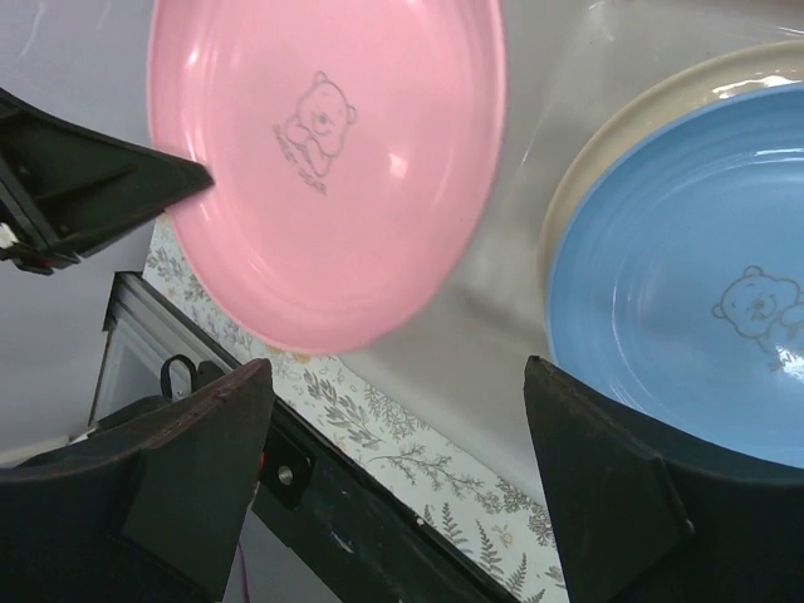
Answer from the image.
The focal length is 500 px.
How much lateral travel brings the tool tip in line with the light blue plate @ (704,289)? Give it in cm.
15.2 centimetres right
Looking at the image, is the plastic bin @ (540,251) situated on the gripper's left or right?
right
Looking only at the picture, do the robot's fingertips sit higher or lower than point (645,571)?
higher
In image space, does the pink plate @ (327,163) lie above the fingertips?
yes
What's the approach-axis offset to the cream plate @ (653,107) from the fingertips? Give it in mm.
153 millimetres
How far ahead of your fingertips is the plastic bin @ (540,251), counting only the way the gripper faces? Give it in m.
0.128 metres
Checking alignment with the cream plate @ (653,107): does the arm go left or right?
right
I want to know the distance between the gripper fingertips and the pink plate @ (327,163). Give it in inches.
4.2 inches
